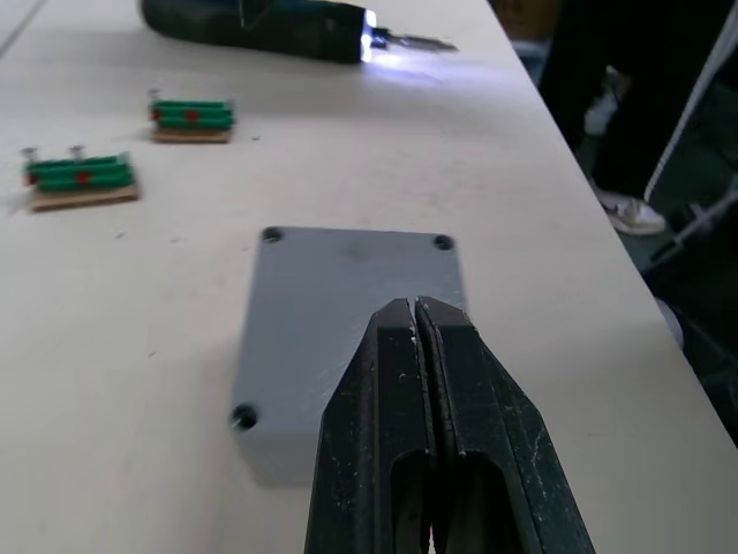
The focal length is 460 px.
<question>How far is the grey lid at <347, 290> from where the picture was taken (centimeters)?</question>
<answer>15.2cm</answer>
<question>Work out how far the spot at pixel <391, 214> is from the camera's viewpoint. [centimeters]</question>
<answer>25.4cm</answer>
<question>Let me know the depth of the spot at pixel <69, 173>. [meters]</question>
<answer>0.229m</answer>
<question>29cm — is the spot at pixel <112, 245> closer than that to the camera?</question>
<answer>yes</answer>
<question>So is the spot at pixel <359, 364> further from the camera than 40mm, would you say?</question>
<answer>yes</answer>
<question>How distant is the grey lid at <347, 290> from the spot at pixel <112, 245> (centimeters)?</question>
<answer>13.9cm</answer>
